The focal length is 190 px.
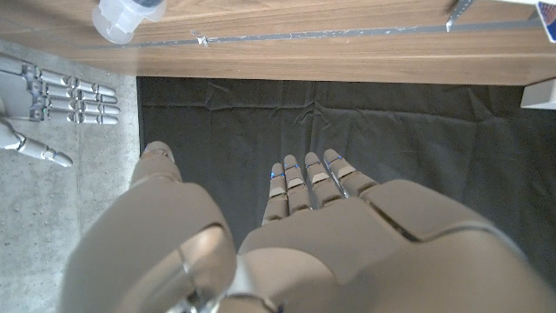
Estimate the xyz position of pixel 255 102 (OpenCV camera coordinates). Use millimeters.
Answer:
(-62, -187, 661)

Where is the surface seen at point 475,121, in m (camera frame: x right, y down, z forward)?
(0.487, -0.090, 0.466)

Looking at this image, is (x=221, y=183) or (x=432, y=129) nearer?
(x=432, y=129)

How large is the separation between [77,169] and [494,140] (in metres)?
1.309

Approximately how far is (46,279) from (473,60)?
4.462 ft

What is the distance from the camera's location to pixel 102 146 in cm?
80.6

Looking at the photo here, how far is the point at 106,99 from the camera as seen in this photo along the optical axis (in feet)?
1.245

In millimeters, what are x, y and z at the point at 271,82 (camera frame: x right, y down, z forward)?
(-8, -240, 634)

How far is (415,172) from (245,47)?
51.7cm

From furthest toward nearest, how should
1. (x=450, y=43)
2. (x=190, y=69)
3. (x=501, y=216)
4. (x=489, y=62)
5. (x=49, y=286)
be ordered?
(x=49, y=286) → (x=190, y=69) → (x=501, y=216) → (x=489, y=62) → (x=450, y=43)

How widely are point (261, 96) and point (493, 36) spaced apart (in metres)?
0.520

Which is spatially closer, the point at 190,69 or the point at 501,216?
the point at 501,216

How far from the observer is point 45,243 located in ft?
2.262

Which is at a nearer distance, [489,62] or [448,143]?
[489,62]

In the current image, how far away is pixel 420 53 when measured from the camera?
348 mm

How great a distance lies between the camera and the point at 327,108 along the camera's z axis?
58.0 centimetres

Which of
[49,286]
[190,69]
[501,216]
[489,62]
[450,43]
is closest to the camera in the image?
[450,43]

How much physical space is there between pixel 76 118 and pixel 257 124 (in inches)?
17.30

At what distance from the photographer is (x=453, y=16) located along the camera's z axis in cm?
22.5

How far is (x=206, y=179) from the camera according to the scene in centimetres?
77.7

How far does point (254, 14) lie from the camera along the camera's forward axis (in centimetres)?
28.9

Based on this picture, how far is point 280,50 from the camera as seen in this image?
0.406 meters

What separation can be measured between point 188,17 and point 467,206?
2.379ft
